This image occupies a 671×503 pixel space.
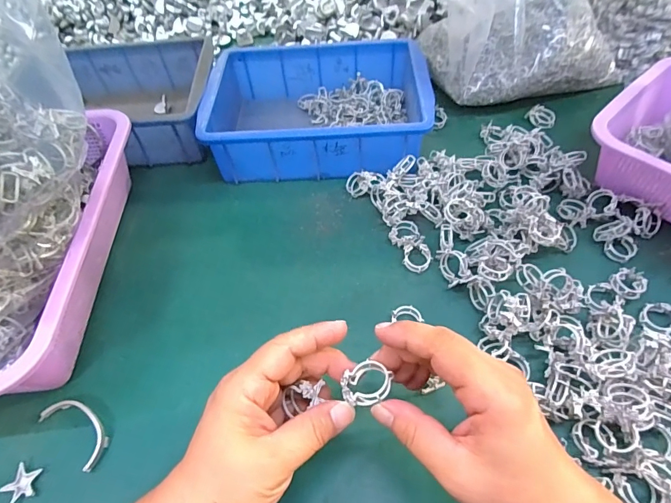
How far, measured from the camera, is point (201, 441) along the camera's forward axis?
0.217m

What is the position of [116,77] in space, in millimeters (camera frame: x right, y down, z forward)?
(-303, -242, 561)

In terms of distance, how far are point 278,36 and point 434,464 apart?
625 mm

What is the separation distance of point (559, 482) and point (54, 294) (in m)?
0.334

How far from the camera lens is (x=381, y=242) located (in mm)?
400

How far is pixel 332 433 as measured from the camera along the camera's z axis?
0.230m

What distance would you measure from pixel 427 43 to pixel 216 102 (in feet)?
0.955

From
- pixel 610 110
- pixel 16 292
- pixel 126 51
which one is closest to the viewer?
pixel 16 292

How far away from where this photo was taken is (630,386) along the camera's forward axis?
27.6 centimetres

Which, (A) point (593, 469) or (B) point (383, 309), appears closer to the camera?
(A) point (593, 469)

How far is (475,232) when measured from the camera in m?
0.382

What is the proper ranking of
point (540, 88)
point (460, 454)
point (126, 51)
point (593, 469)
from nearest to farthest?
point (460, 454) → point (593, 469) → point (540, 88) → point (126, 51)

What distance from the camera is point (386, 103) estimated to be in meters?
0.500

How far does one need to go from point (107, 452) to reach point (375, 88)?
0.468 m

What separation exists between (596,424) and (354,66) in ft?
1.484

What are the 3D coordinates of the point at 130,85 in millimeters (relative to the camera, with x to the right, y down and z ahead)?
(-288, -233, 568)

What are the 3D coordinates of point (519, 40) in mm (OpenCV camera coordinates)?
(207, -237, 454)

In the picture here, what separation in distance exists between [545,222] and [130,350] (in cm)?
37.5

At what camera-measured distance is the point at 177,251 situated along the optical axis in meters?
0.414

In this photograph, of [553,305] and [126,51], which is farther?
[126,51]

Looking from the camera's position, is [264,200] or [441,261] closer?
[441,261]

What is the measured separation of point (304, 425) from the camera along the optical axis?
0.223 m

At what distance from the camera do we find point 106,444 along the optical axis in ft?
0.989
